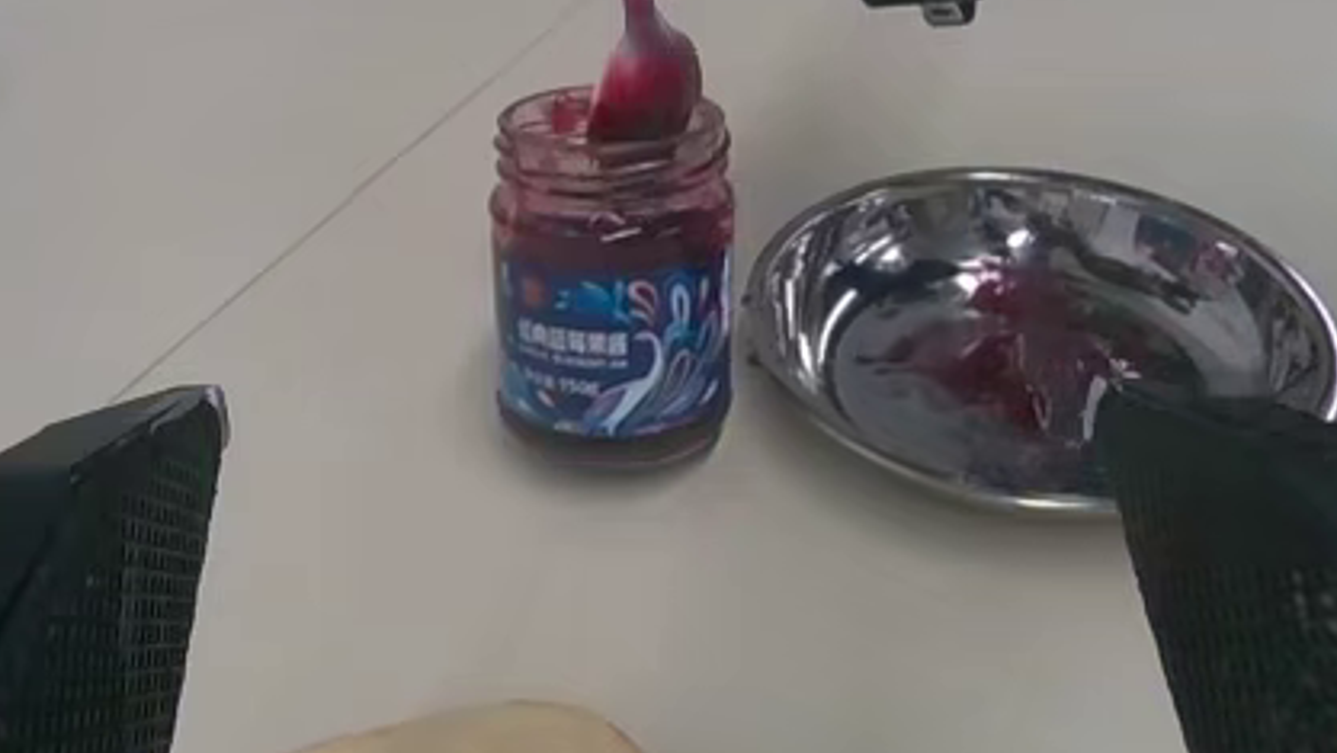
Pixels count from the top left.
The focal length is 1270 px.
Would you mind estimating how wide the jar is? approximately 5.4 centimeters
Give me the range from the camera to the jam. approximately 28.0 centimeters
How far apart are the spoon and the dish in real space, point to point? approximately 16.8 centimeters
